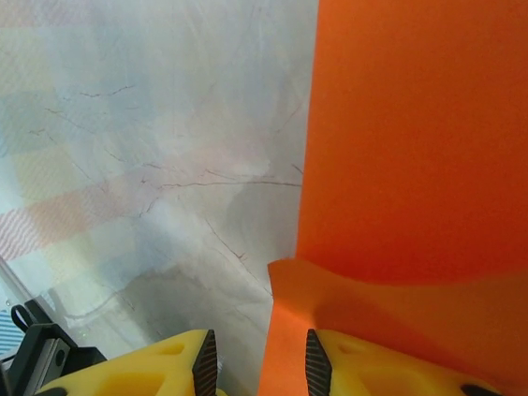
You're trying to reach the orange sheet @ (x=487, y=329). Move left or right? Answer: Right.
